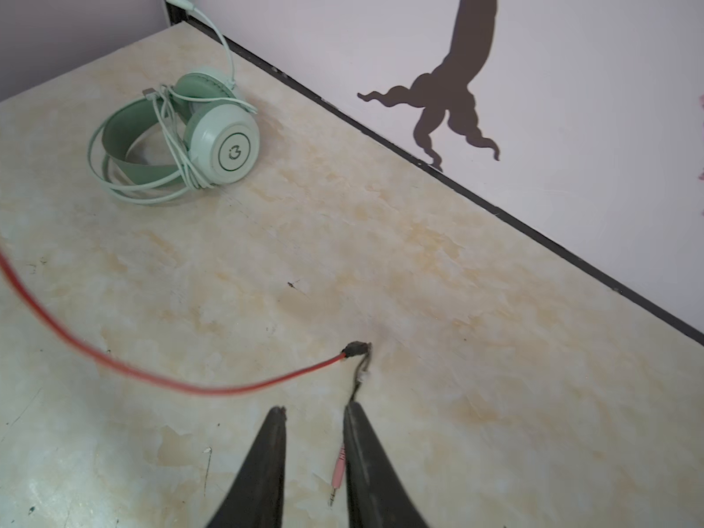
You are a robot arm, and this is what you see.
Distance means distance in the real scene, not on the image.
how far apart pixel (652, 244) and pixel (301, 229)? around 19.0 in
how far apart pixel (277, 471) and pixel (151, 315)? around 12.3 in
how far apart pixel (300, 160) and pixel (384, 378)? around 12.6 in
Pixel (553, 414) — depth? around 14.7 in
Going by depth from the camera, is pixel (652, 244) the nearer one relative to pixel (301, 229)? no
